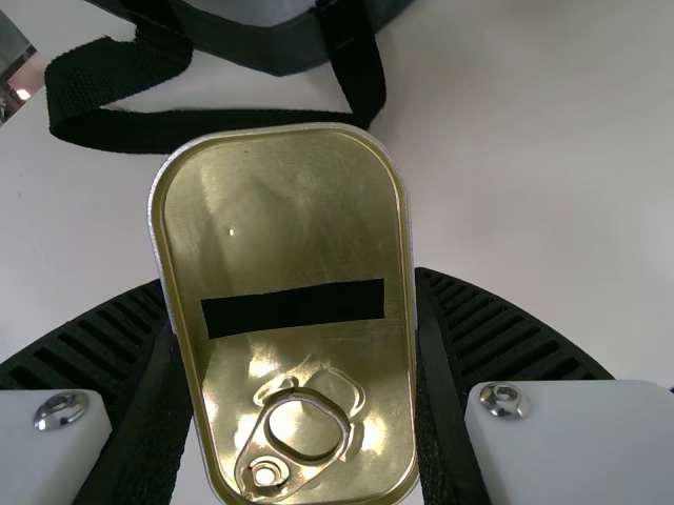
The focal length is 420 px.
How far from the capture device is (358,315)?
9.7 cm

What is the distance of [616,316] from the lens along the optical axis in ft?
0.789

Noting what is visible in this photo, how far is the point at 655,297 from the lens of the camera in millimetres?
239

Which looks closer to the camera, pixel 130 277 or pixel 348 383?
pixel 348 383

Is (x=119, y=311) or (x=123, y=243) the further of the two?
(x=123, y=243)

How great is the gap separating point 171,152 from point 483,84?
182mm

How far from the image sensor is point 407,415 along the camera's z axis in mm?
100

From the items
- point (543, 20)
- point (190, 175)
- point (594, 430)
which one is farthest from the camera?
point (543, 20)

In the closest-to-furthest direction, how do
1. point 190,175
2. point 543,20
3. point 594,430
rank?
point 594,430 < point 190,175 < point 543,20

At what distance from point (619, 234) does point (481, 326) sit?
20.0 cm

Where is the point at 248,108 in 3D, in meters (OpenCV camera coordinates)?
(-0.051, -0.082, 0.236)

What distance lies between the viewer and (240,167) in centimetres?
9.1

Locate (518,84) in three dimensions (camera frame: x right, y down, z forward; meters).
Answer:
(0.102, -0.095, 0.232)

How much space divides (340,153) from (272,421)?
65mm

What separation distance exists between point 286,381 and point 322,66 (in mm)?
193

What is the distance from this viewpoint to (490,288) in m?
0.242

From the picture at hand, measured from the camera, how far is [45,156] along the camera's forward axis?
0.790ft

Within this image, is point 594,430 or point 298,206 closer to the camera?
point 594,430

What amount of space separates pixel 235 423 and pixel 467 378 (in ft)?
0.184

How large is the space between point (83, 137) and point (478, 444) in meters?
0.259

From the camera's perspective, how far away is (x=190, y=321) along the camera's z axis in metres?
0.094

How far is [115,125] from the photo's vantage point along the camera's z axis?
234 millimetres

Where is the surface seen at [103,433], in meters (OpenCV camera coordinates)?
(-0.037, 0.029, 0.064)
